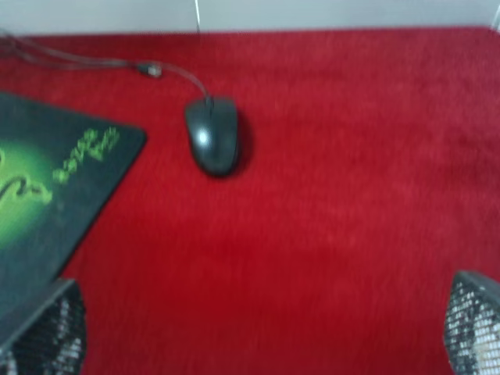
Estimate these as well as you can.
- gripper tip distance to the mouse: 40cm.
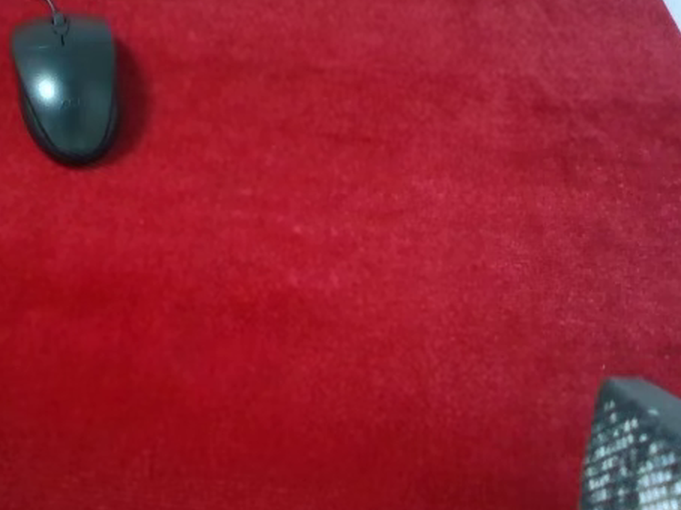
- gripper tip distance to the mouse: 39cm.
